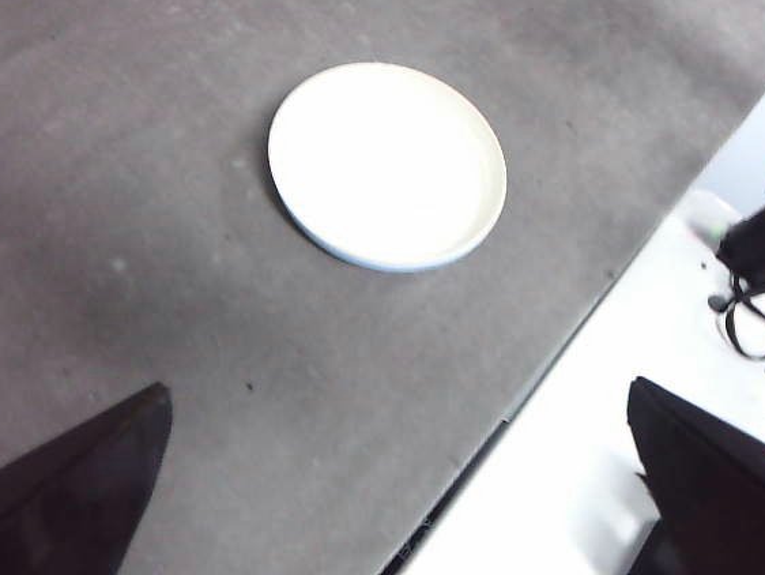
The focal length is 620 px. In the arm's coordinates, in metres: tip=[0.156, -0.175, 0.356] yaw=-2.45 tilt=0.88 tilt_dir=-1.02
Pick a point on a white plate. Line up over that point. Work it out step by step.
White plate: at (389, 173)
Spot straight below the gripper: (326, 536)
Gap right in the picture ≈ 0.039 m
Gap up in the picture ≈ 0.286 m
Picture right, in the arm's axes = (cos(yaw), sin(yaw)) = (cos(-2.45), sin(-2.45)) = (-0.770, -0.638)
Picture up, in the arm's axes = (-sin(yaw), cos(yaw)) = (0.638, -0.770)
Move = gap right · picture right + gap up · picture up = 0.039 · (-0.770, -0.638) + 0.286 · (0.638, -0.770) = (0.152, -0.245) m
Target = tip + move = (0.156, -0.175) + (0.152, -0.245) = (0.308, -0.420) m
Length of the move = √(0.152² + (-0.245)²) = 0.288 m
Lined up before moving (within 0.02 m)? 0.288 ≥ 0.02, so no
